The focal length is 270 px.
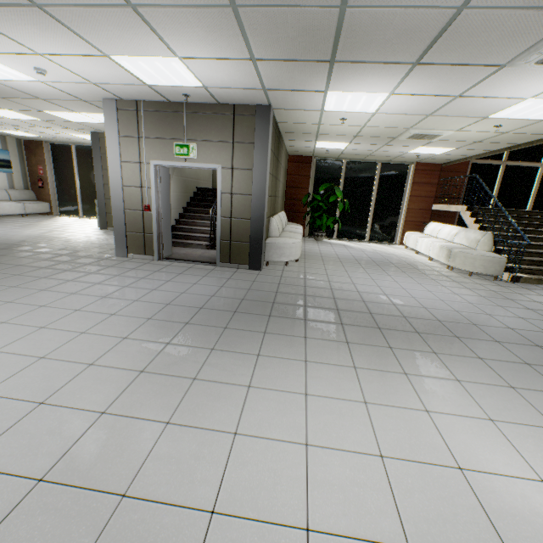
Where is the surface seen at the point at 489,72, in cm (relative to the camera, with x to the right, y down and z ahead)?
(272, -247, 338)

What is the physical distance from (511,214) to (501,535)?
10160mm

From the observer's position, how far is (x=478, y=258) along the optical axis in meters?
6.71

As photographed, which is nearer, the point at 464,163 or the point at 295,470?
the point at 295,470

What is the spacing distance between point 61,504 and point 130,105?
638 centimetres

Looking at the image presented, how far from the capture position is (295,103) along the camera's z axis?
501 cm

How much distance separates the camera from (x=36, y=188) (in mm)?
12797

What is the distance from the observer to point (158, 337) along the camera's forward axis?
3078mm

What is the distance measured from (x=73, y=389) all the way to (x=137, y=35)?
378 centimetres

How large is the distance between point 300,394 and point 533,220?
10168 millimetres

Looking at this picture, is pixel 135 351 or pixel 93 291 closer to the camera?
pixel 135 351

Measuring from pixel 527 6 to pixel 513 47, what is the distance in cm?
70

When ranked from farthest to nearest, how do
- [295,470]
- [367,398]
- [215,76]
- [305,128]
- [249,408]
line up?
[305,128]
[215,76]
[367,398]
[249,408]
[295,470]

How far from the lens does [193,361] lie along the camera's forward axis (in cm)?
268

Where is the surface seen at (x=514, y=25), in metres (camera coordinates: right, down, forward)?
(2.24, -2.27, 2.50)

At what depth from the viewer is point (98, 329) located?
315 cm

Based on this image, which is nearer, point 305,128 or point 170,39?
point 170,39

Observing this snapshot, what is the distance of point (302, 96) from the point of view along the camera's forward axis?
15.1 feet

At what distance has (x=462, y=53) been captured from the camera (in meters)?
3.01

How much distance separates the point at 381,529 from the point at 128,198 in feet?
21.7

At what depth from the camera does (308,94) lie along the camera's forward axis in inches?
178

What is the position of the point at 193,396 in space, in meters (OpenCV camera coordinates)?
(-0.64, 1.03, 2.23)

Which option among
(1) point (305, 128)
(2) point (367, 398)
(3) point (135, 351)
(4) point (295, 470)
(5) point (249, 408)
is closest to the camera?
(4) point (295, 470)
